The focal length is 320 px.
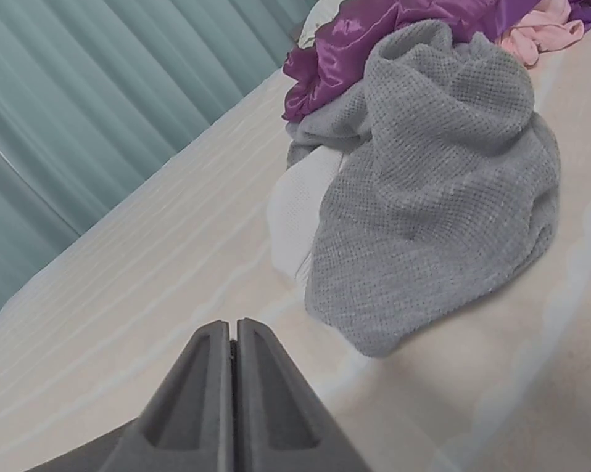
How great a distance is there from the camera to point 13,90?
0.858 meters

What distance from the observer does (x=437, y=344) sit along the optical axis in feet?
0.551

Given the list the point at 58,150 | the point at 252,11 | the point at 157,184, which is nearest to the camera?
the point at 157,184

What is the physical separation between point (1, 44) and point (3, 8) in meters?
0.154

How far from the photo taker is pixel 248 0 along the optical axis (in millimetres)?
1134

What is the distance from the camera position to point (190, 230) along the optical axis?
0.452 metres

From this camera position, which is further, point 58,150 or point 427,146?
point 58,150

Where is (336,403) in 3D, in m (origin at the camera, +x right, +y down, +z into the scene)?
(0.025, 0.093, 0.176)

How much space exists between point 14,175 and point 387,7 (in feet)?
4.830

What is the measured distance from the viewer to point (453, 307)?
15.0 cm

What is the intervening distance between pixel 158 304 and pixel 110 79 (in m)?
1.112

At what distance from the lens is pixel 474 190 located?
5.81 inches

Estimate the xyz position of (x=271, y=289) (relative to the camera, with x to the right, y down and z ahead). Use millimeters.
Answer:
(-19, 45, 271)

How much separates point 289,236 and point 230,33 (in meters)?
1.248

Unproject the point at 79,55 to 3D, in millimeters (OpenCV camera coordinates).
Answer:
(-831, -685, 922)

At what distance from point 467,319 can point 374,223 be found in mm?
72

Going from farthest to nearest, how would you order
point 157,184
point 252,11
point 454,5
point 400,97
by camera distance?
point 252,11
point 157,184
point 454,5
point 400,97

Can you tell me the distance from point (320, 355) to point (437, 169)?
128 mm

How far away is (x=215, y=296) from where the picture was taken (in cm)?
30.5

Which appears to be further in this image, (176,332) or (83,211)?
(83,211)

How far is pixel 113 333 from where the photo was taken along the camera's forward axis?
0.356 metres

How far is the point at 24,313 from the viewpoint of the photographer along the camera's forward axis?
690 millimetres

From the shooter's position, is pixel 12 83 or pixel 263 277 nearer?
pixel 263 277
